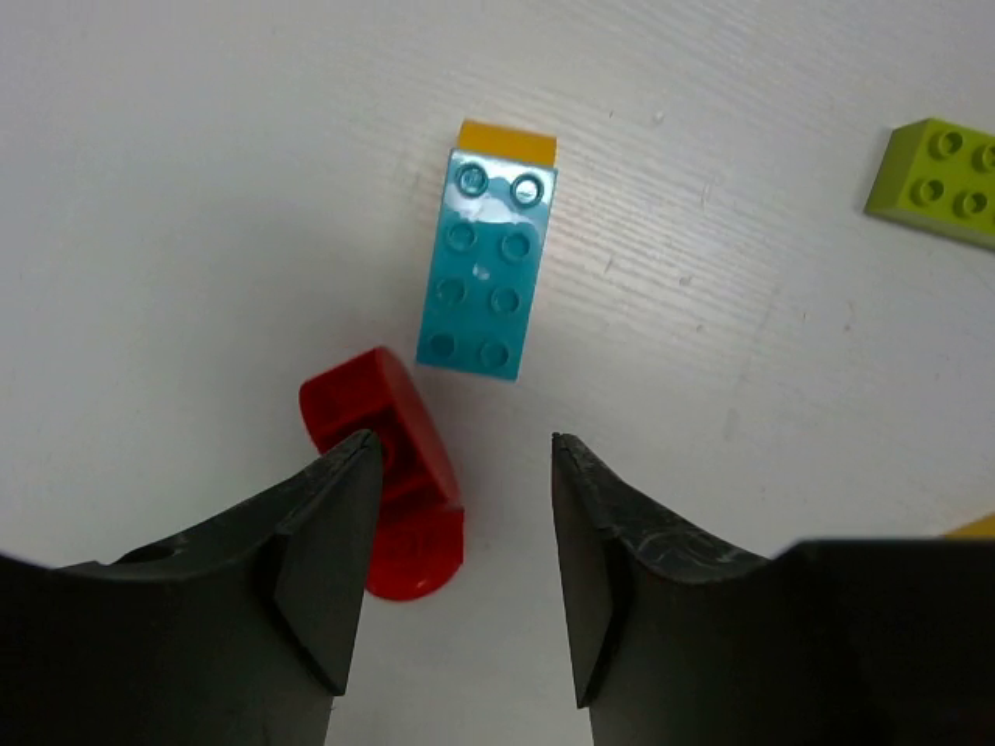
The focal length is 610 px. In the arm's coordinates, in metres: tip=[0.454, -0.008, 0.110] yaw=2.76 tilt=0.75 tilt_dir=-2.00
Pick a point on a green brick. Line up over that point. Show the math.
Green brick: at (935, 185)
Where the gripper would land: (465, 388)
Gap right in the picture ~ 0.164 m
Gap up in the picture ~ 0.074 m
Picture right, in the arm's axes = (cos(yaw), sin(yaw)) = (cos(2.76), sin(2.76)) = (-0.928, 0.372)
Picture up, in the arm's axes = (-sin(yaw), cos(yaw)) = (-0.372, -0.928)
Move = gap right * picture right + gap up * picture up = 0.164 * (-0.928, 0.372) + 0.074 * (-0.372, -0.928) = (-0.180, -0.008) m
Goal = tip + move = (0.454, -0.008) + (-0.180, -0.008) = (0.274, -0.016) m
Distance to move = sqrt((-0.180)**2 + (-0.008)**2) = 0.180 m
Lined up to begin with (within 0.02 m)? 0.180 >= 0.02, so no
